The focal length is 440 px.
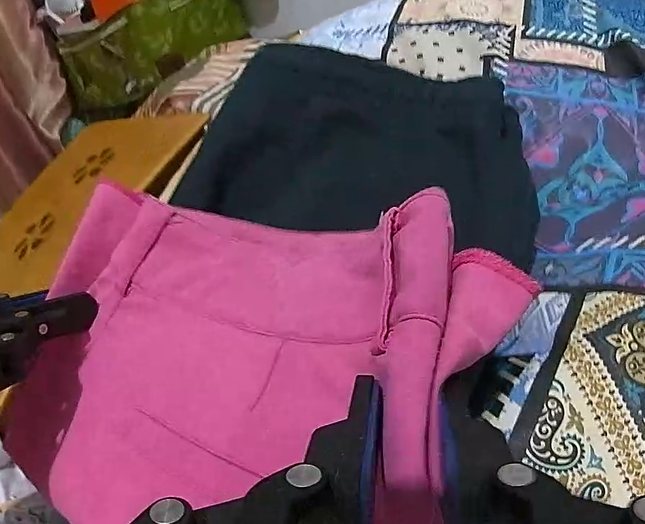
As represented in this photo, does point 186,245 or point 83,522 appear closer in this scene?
point 83,522

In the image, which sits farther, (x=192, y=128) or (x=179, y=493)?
(x=192, y=128)

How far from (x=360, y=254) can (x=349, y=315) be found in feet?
0.091

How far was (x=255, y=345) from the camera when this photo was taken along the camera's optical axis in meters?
0.164

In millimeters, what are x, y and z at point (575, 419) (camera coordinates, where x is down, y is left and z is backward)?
(56, -89, -132)

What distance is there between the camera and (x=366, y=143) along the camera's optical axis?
0.772 feet

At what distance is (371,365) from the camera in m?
0.132

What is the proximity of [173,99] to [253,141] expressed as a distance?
1.816ft

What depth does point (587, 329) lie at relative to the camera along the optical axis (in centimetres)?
15.5

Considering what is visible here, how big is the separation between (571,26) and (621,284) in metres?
0.314

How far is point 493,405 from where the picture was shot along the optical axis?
5.83 inches

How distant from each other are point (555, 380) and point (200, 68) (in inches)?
33.07

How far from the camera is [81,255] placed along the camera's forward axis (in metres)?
0.224

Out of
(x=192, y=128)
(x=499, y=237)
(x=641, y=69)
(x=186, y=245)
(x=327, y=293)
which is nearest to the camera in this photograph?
(x=327, y=293)

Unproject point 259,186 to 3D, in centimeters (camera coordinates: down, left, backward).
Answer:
(-4.2, 3.6, -24.4)

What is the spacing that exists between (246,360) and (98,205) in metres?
0.147

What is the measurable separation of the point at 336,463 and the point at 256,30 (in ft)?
5.455

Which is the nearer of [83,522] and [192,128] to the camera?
[83,522]

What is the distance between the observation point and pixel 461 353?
0.383 feet

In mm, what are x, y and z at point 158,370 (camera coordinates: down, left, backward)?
(44, 69, -172)

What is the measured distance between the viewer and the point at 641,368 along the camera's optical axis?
0.133 meters

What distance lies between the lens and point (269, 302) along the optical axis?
174 mm

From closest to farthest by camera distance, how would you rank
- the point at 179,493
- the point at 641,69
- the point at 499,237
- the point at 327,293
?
the point at 179,493 → the point at 327,293 → the point at 499,237 → the point at 641,69
